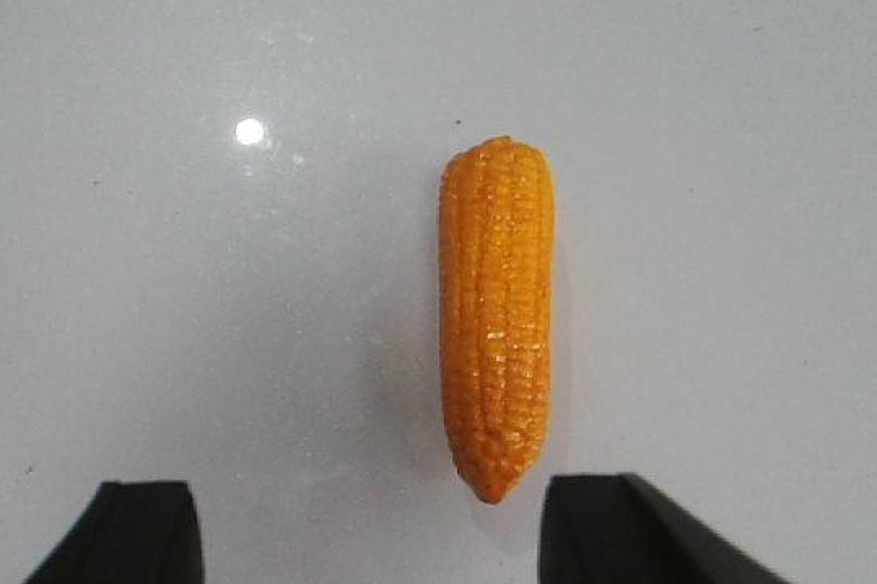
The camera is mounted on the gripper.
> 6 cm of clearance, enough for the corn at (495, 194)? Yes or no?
yes
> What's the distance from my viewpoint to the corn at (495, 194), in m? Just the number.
0.293
